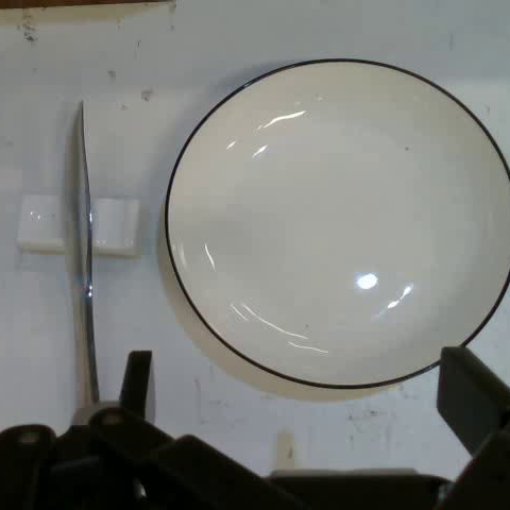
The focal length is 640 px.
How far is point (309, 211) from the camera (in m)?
0.37
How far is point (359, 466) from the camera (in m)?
0.34
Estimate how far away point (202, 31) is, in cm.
41.5
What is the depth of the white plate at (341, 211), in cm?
35.1
